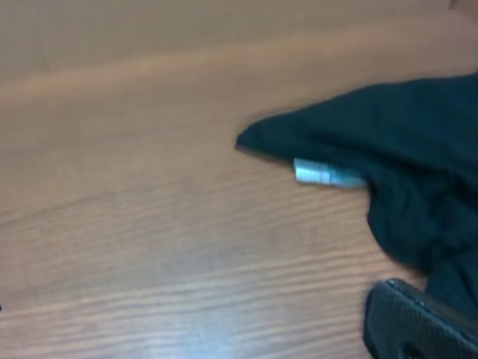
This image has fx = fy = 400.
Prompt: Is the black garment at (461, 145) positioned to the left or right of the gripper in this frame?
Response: right

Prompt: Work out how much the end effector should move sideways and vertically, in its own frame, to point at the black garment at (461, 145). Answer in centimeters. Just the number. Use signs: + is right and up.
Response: (29.2, -9.8)

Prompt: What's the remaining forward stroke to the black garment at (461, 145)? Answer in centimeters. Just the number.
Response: 31.8

